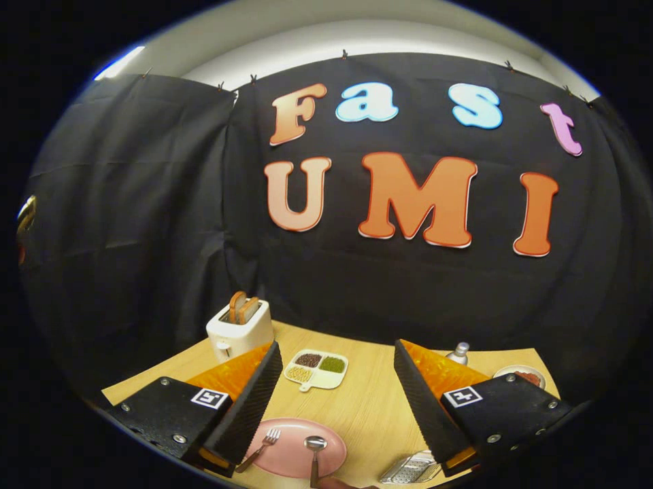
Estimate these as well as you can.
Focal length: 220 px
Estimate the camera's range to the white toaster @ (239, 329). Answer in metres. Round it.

0.47 metres.

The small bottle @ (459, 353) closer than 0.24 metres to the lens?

No.

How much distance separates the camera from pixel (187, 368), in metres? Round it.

0.45 metres.

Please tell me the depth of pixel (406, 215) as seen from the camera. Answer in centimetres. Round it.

63 centimetres.

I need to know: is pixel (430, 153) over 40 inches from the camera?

No.

